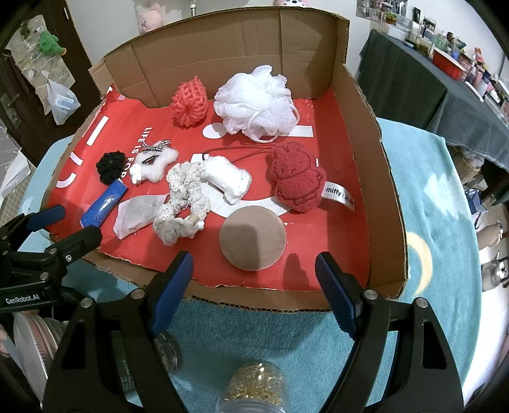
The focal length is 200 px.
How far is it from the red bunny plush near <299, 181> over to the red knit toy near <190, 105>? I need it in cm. 15.8 centimeters
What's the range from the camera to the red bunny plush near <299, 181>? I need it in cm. 15.3 centimeters
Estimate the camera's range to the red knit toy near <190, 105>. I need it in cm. 20.5 centimeters
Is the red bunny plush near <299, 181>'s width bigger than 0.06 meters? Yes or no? no
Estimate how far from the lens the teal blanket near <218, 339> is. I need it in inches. 5.1 inches
